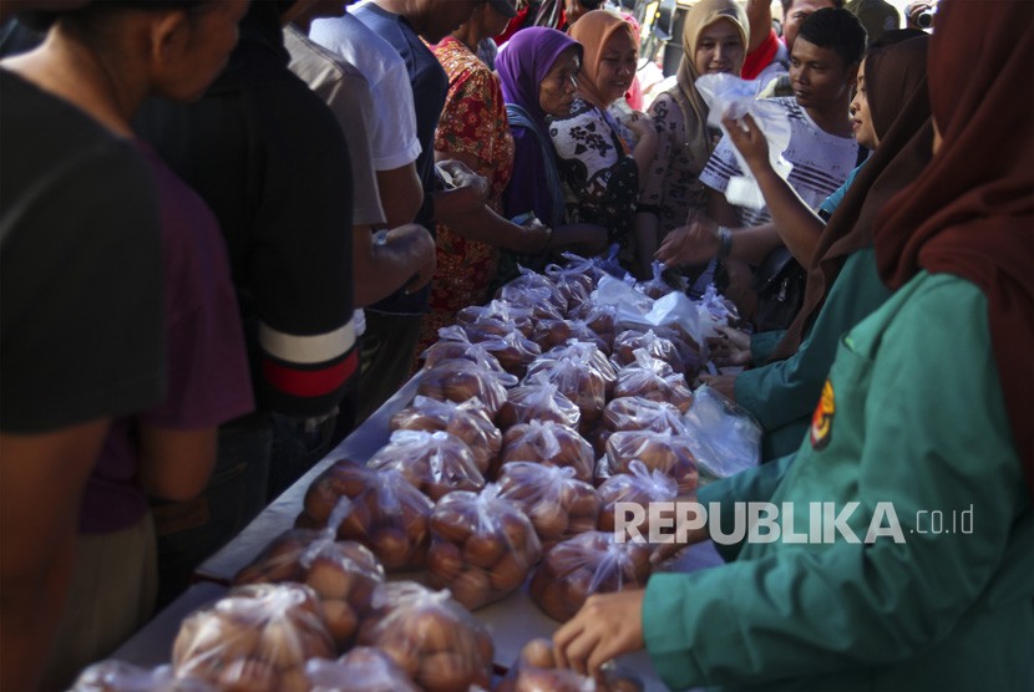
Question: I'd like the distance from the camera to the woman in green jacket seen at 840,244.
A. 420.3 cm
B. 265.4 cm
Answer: B. 265.4 cm

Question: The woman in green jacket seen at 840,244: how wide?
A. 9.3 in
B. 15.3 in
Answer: B. 15.3 in

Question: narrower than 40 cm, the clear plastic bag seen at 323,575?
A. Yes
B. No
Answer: A. Yes

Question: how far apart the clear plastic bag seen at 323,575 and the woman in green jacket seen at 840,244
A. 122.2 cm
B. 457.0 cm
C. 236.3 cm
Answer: A. 122.2 cm

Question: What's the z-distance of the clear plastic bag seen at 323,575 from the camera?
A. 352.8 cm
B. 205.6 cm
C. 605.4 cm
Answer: B. 205.6 cm

